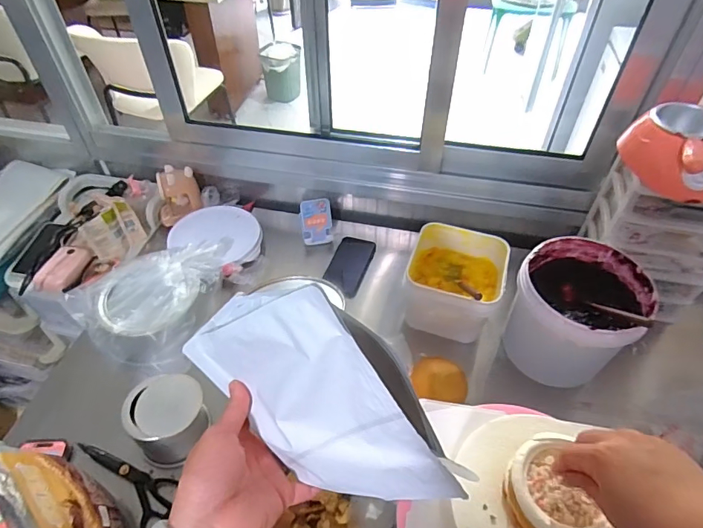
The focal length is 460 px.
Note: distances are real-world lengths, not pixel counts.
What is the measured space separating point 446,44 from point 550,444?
0.627 metres

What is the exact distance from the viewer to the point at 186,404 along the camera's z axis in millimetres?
640

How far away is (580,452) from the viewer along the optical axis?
1.183 feet

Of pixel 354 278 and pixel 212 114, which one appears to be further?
pixel 212 114

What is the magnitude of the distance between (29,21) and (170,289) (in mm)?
594

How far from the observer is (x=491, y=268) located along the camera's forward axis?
0.875m

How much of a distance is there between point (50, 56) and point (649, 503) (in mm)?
1179

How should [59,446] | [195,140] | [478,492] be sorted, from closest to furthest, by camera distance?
1. [478,492]
2. [59,446]
3. [195,140]

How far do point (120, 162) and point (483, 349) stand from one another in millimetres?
971

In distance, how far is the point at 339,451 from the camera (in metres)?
0.362

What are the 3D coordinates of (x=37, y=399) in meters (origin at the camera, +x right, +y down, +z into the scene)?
(-0.577, 0.249, 0.837)

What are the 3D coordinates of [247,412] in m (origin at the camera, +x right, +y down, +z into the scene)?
(-0.091, 0.129, 0.398)

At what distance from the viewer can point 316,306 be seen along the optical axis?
29.4cm

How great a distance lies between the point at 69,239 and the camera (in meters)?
0.992

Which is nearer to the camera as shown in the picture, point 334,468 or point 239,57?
point 334,468

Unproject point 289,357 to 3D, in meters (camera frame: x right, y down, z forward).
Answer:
(-0.045, 0.068, 0.331)

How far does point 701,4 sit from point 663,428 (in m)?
0.630

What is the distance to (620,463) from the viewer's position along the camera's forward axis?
332 mm

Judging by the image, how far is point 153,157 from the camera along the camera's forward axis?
115.2cm

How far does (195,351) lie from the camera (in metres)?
0.405

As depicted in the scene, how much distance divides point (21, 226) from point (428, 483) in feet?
3.692

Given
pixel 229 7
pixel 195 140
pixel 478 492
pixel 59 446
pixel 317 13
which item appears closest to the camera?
pixel 478 492

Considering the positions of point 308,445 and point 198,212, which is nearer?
point 308,445
